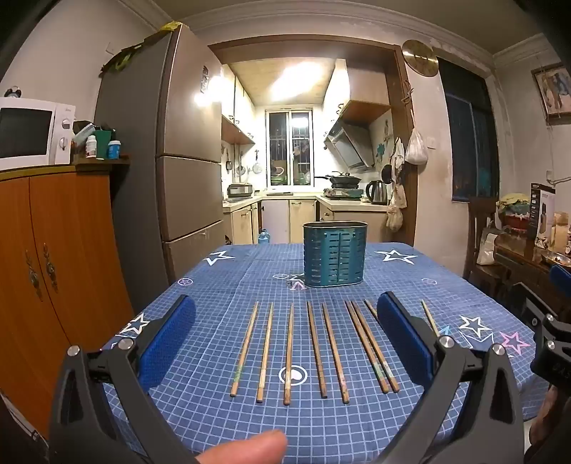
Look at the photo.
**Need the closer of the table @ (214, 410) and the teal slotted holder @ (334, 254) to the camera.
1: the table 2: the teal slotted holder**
1

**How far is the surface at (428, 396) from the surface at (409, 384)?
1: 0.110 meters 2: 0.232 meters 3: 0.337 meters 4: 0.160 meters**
2

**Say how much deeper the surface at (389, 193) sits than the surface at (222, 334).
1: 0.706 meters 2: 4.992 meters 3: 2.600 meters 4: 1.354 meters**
4

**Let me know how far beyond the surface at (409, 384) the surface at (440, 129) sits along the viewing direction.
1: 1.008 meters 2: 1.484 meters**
1

